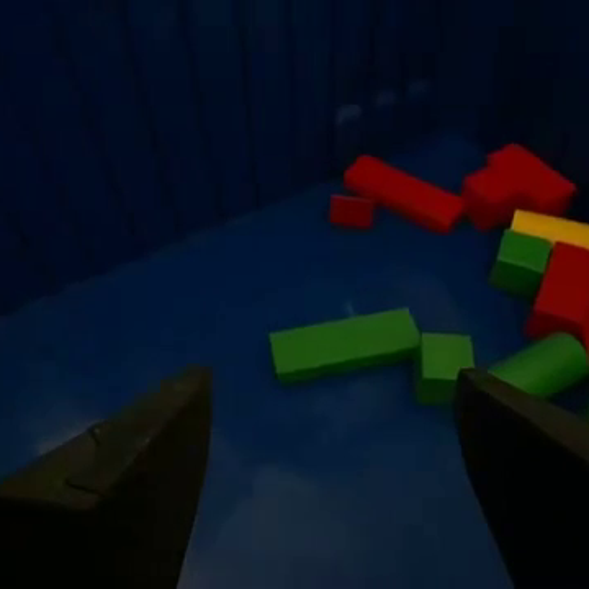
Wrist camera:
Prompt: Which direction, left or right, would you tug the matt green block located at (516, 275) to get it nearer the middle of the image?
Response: left

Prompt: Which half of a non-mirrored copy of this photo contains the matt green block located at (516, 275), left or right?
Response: right

